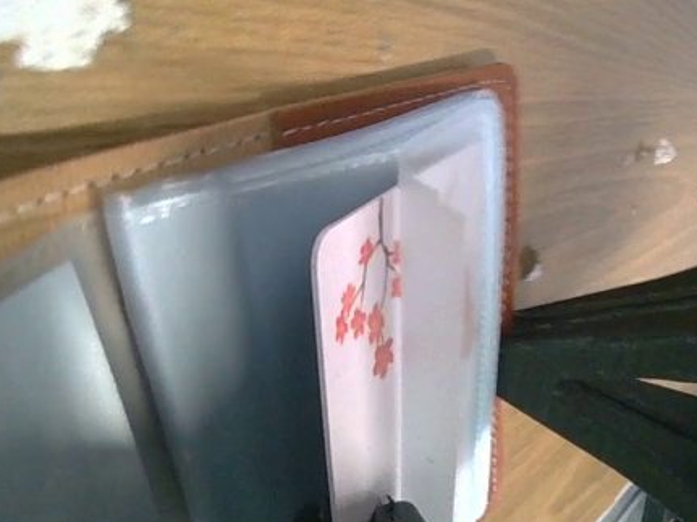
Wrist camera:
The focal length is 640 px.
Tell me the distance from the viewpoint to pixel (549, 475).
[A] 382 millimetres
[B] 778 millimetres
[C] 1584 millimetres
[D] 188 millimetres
[D]
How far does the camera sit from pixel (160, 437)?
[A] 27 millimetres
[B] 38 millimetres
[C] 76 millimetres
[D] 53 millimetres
[C]
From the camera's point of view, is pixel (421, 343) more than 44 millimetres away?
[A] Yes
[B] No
[A]
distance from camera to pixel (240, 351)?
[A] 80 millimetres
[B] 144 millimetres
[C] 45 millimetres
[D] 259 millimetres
[A]
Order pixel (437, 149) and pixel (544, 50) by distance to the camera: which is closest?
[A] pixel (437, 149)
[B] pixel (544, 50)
[A]
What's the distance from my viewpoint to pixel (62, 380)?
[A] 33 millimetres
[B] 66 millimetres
[B]
